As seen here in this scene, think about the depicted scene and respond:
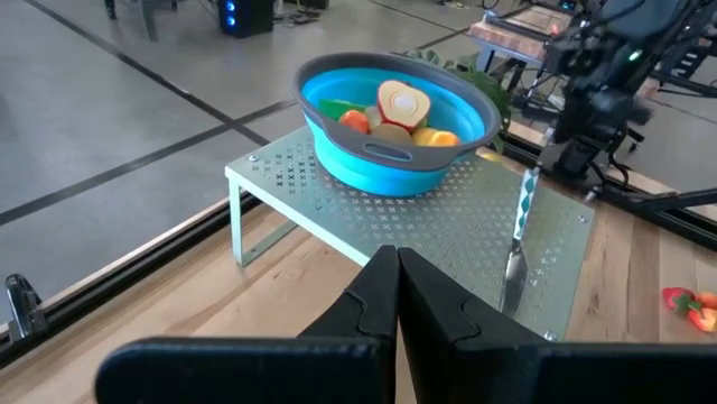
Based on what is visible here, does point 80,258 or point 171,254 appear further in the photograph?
point 80,258

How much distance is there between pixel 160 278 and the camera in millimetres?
414

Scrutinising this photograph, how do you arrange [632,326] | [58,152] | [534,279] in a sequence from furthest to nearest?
[58,152] > [632,326] > [534,279]

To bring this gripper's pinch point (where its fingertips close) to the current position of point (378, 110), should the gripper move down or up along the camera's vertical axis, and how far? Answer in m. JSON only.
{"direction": "up", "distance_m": 0.116}

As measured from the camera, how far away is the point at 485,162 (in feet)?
1.414

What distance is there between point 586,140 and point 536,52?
1064mm

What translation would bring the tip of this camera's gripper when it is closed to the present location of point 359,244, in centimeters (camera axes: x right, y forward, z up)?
(-1.1, 19.0, -1.3)

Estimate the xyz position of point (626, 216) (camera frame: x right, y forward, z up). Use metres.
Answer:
(0.493, 0.665, -0.020)

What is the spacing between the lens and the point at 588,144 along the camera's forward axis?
2.194 ft

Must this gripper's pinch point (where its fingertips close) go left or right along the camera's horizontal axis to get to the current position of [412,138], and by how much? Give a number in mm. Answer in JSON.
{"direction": "right", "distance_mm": 41}

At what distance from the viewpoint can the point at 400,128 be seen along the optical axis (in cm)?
35.2

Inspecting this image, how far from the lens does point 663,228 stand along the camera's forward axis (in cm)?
65.2

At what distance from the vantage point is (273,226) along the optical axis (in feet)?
1.658

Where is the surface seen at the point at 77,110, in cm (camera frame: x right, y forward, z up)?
(-164.7, 209.0, 55.1)

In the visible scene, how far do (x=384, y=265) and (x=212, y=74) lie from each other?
9.850 ft

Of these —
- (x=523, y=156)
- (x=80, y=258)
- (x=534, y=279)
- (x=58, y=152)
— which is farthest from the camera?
(x=58, y=152)

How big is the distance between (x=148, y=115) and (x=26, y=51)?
3.979 feet

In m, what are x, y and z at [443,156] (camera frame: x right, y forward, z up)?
(0.061, 0.270, 0.036)

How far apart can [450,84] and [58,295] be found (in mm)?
465

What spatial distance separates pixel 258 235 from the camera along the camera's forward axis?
1.602 ft

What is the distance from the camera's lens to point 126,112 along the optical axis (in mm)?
2152

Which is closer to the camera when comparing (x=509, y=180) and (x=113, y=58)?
(x=509, y=180)

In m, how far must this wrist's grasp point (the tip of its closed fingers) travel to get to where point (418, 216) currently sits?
0.231

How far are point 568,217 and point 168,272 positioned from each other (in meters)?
0.447

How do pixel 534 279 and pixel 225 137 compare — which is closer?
pixel 534 279

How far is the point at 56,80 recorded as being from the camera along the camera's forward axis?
7.498 feet

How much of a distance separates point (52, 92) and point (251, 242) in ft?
8.337
